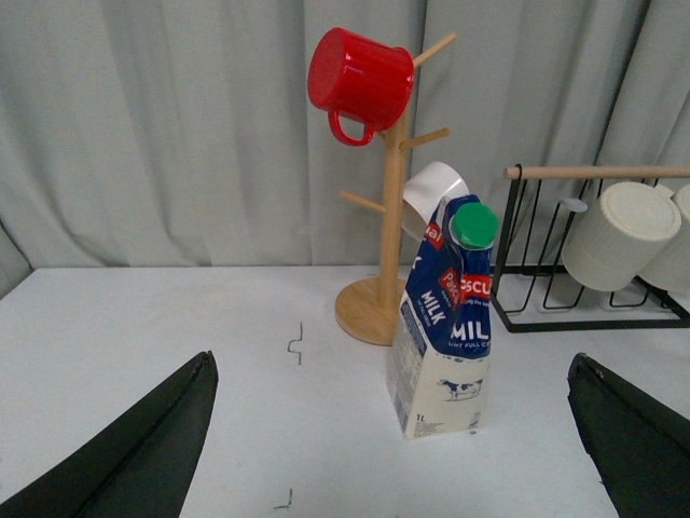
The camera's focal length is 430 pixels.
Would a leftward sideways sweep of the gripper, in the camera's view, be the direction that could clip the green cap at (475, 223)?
no
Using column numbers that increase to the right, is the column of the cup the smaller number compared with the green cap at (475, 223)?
yes
